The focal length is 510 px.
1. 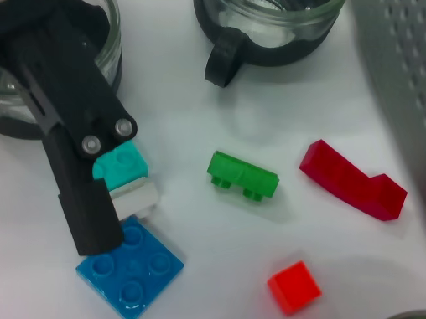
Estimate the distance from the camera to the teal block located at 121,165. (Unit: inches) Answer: 8.7 in
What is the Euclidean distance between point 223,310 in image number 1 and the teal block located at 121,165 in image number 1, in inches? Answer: 3.0 in
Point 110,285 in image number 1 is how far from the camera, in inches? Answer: 8.0 in
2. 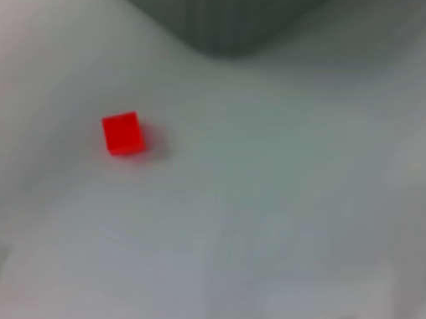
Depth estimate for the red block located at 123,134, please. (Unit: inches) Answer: 8.7 in
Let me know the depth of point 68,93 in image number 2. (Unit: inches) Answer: 9.4 in
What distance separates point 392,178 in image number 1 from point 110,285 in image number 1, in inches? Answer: 5.6 in
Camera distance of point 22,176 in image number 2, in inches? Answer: 9.0 in
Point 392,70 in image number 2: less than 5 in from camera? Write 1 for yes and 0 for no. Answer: 0
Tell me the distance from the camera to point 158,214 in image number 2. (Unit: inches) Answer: 8.8 in
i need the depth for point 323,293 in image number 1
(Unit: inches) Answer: 8.7 in
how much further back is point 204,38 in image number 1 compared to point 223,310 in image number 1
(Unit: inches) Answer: 2.3 in
